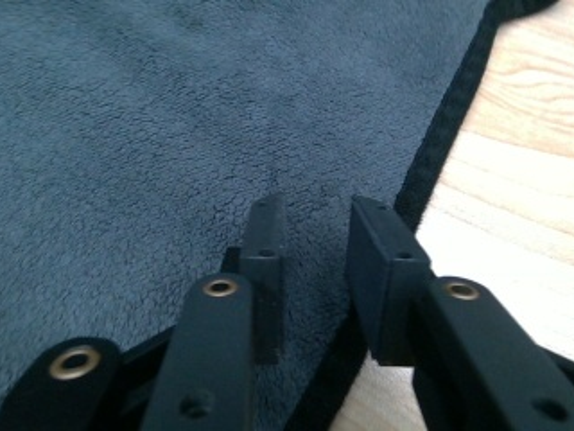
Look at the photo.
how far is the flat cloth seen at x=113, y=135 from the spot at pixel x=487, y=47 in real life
It's about 14.0cm.
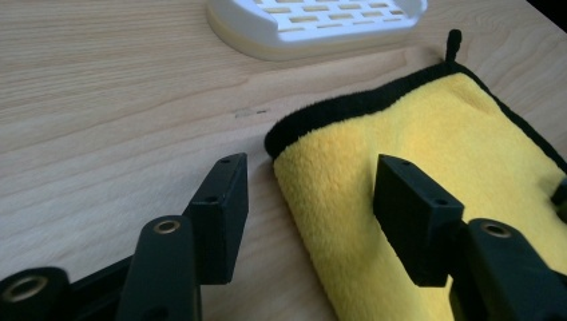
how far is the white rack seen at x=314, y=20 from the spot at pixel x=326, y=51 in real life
It's about 2.0cm.
